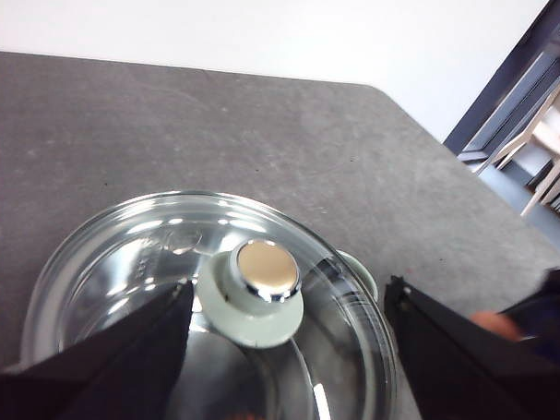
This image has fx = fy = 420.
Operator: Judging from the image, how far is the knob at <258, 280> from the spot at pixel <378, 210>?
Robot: 19.3 inches
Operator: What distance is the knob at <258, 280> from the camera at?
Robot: 9.6 inches
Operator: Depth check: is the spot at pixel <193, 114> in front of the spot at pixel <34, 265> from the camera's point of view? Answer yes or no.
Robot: no
